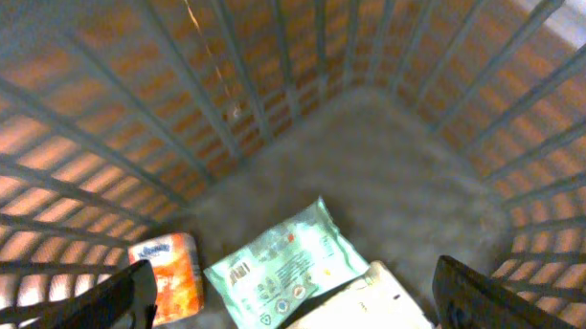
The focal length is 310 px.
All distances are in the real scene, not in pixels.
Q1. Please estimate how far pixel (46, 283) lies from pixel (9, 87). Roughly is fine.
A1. 157 mm.

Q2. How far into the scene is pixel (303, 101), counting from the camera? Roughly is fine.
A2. 296 mm.

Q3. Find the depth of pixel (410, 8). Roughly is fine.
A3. 243 mm.

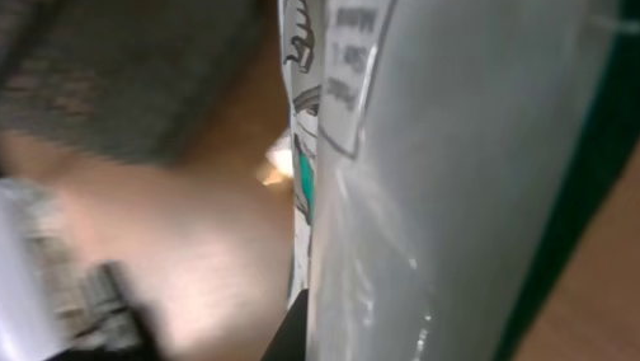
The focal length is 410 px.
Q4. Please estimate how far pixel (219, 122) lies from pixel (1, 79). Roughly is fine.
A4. 282 mm.

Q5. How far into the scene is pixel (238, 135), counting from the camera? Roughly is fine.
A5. 632 mm.

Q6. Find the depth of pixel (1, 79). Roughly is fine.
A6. 468 mm.

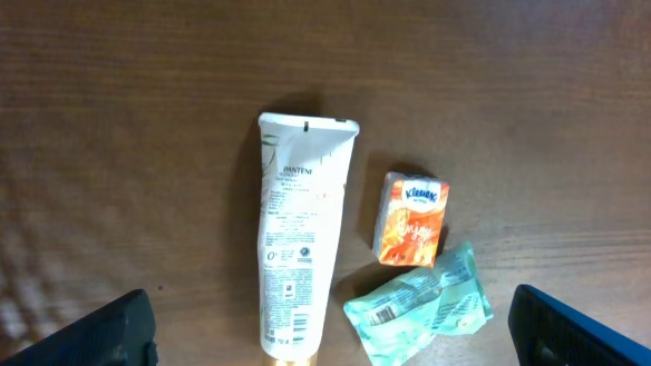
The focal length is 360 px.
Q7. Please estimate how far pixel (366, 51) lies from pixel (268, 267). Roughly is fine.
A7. 182 mm.

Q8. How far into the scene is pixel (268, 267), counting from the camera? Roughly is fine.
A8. 270 mm.

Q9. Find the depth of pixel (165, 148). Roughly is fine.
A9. 270 mm.

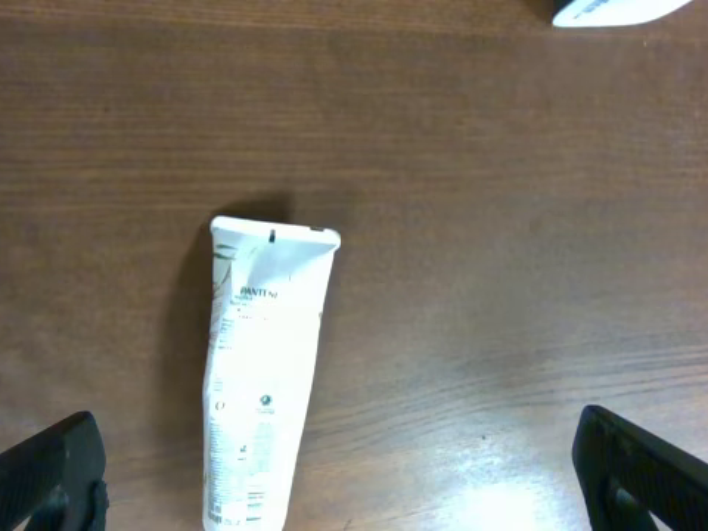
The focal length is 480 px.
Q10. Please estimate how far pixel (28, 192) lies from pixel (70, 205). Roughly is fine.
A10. 21 mm.

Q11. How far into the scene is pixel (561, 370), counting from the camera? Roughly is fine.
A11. 373 mm.

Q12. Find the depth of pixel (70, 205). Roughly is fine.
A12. 258 mm.

